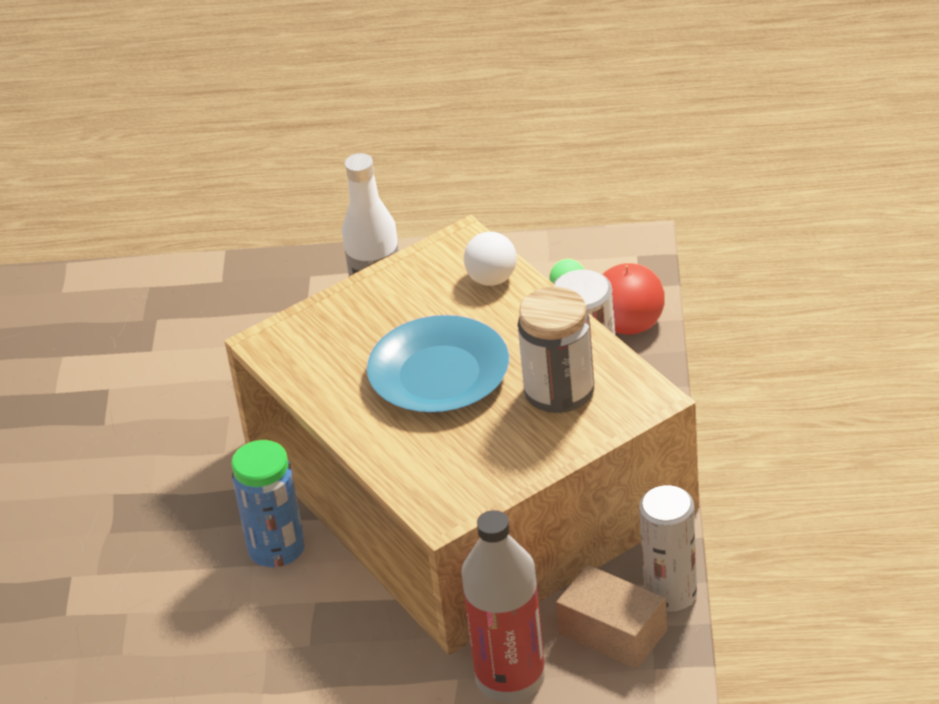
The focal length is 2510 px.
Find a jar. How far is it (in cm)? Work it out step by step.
Position in the image: (556, 349)
Edges: (550, 287), (562, 411)
Span in the image = √((562 − 550)² + (411 − 287)²) = 125 px
True span ≈ 12.7 cm
Depth = focal length × true span ÷ span in the image = 2510 × 12.7 ÷ 125 = 255.0 cm
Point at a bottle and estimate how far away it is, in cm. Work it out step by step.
Position in the image: (502, 612)
Edges: (466, 609), (537, 601)
Span in the image = √((537 − 466)² + (609 − 601)²) = 71 px
True span ≈ 6.8 cm
Depth = focal length × true span ÷ span in the image = 2510 × 6.8 ÷ 71 = 240.4 cm
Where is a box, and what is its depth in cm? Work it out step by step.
Position in the image: (612, 616)
Edges: (562, 594), (660, 637)
Span in the image = √((660 − 562)² + (637 − 594)²) = 107 px
True span ≈ 10.6 cm
Depth = focal length × true span ÷ span in the image = 2510 × 10.6 ÷ 107 = 248.7 cm
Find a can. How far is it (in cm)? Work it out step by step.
Position in the image: (668, 545)
Edges: (642, 550), (695, 547)
Span in the image = √((695 − 642)² + (550 − 547)²) = 53 px
True span ≈ 5.2 cm
Depth = focal length × true span ÷ span in the image = 2510 × 5.2 ÷ 53 = 246.3 cm
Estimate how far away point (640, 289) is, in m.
2.79
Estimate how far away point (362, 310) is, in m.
2.68
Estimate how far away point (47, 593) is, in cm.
261.9
